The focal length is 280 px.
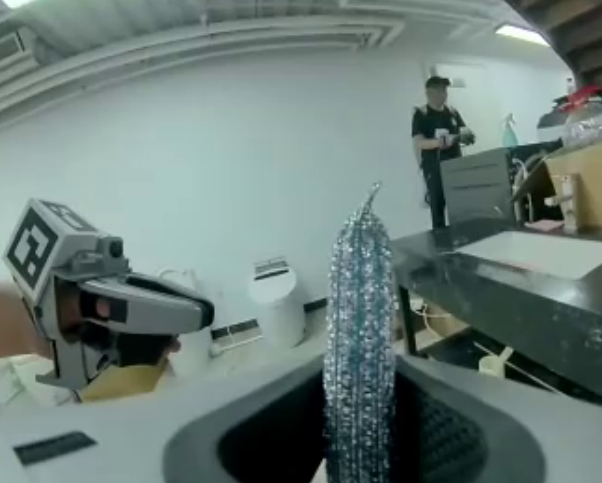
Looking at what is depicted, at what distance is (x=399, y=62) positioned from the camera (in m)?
2.586

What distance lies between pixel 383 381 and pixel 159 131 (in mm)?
2883

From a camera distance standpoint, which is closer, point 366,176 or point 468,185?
point 468,185

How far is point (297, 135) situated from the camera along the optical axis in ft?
8.405

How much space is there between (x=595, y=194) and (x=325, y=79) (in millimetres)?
2573

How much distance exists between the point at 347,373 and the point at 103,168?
3.036 m

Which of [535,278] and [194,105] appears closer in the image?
[535,278]

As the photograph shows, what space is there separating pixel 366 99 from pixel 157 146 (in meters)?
2.045

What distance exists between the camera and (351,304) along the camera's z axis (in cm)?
8.8

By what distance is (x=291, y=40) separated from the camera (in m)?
2.338

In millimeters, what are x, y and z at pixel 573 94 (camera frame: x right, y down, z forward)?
(927, -517, 616)

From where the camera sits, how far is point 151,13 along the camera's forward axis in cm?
188.6

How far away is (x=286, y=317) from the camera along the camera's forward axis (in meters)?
2.127

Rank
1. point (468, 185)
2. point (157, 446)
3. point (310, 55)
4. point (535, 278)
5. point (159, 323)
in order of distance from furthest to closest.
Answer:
point (310, 55) → point (468, 185) → point (535, 278) → point (159, 323) → point (157, 446)

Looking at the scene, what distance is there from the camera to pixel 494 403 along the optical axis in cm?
5.7

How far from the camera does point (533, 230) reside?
71.7cm

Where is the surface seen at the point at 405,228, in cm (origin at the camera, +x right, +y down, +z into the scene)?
(106.8, -12.9, 275.9)

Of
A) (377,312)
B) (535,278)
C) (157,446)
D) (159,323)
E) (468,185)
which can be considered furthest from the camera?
(468,185)

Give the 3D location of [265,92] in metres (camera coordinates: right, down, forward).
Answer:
(-0.376, -1.392, 2.493)

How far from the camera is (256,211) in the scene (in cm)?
258.6

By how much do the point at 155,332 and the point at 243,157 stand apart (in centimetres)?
248.0

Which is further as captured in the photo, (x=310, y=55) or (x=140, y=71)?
(x=310, y=55)

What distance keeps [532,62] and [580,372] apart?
4.633m
